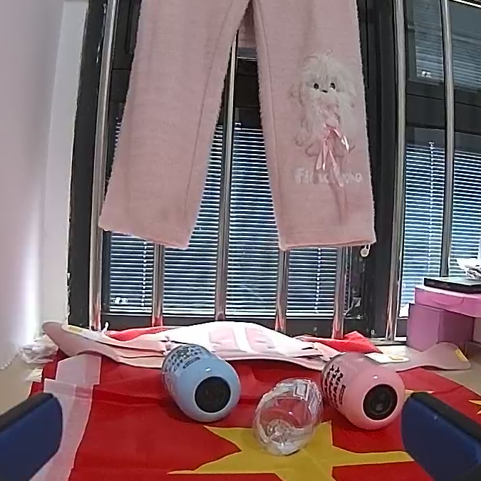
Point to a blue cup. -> <199, 381>
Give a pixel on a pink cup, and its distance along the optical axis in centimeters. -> <362, 391>, 59.5cm
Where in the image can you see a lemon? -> This photo doesn't show any lemon.
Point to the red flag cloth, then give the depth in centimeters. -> <167, 454>, 51.5cm
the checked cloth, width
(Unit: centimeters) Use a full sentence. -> I don't see the checked cloth anywhere in the frame.
